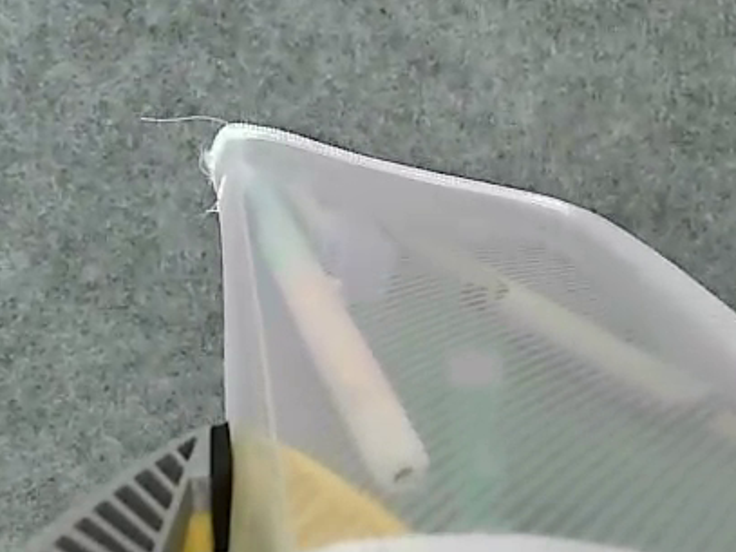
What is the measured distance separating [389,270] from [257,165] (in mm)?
55

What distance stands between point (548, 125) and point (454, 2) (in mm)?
54

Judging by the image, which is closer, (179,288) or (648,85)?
(179,288)

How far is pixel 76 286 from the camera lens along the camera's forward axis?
0.26m

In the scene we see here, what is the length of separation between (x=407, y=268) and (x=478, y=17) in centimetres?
9.8

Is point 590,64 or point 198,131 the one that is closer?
point 198,131

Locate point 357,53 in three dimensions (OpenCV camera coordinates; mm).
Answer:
(-4, -75, 284)

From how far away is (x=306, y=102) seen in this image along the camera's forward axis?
0.28 metres

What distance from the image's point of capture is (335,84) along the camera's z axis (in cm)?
28.1

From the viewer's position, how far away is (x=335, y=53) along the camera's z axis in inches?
11.08

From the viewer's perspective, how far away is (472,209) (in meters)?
0.28

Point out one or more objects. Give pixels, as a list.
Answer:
- pouch (485, 366)

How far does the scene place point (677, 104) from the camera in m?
0.32

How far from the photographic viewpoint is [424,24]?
0.29 m

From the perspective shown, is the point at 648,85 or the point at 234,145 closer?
the point at 234,145

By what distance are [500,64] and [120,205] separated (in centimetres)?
14.0

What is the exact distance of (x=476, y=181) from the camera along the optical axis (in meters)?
0.29

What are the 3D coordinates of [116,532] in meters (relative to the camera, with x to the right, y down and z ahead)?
(-0.032, 0.033, 0.102)
